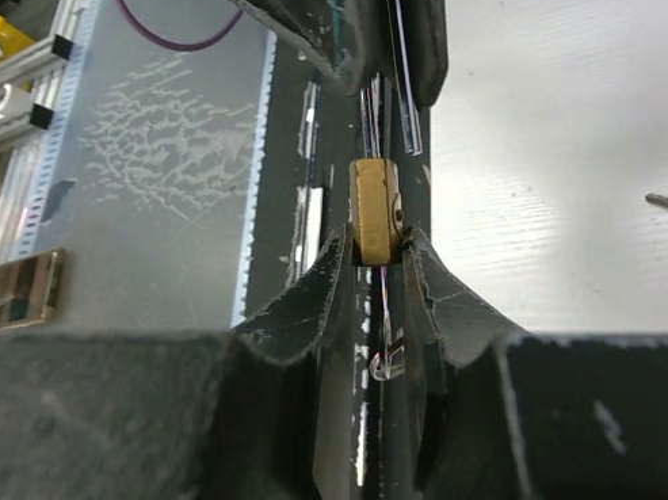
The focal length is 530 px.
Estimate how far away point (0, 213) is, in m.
0.680
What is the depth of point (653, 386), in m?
0.033
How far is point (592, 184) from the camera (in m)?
0.313
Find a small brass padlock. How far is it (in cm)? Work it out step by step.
Position in the image: (374, 205)
Opposite edges: (376, 157), (376, 266)
Size in the image = 266 - 157 = 109 px
Actual size ~ 2.7 cm
Distance = focal length * actual size / size in the image = 530 * 2.7 / 109 = 13.1 cm
